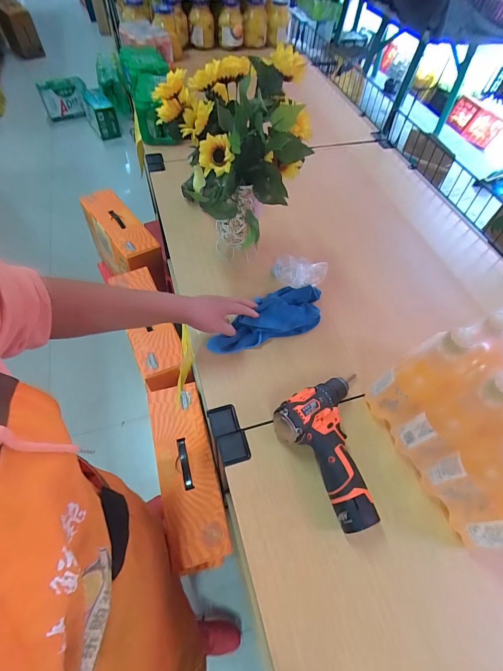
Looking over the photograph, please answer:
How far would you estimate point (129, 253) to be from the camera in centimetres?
110.5

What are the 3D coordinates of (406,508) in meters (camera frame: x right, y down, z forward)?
(0.234, 0.261, 0.486)

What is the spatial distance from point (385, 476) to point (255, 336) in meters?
0.32

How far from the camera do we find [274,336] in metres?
0.64

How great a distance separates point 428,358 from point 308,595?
351mm

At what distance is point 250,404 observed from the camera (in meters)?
0.56

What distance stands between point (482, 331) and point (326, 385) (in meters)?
0.23

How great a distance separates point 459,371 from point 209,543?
0.60 m

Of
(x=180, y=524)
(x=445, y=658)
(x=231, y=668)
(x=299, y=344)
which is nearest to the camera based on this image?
(x=445, y=658)

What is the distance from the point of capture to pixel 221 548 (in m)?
0.68

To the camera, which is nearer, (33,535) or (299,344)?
(33,535)

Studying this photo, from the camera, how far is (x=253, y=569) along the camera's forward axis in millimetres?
432

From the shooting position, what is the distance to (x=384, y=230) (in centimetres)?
89.0

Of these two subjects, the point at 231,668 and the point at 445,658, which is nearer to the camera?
the point at 445,658

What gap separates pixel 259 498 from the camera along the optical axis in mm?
480

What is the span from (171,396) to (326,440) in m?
0.49

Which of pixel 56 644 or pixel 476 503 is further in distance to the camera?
pixel 476 503

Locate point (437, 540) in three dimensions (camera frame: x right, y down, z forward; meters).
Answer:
(0.271, 0.298, 0.469)

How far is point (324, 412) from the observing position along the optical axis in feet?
1.65

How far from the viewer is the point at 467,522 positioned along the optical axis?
43.5 centimetres

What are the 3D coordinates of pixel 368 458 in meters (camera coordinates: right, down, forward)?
(0.187, 0.196, 0.512)

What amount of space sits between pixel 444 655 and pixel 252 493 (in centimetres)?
29.8

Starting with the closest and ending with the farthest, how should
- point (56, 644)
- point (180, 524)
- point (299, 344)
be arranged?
point (56, 644)
point (299, 344)
point (180, 524)
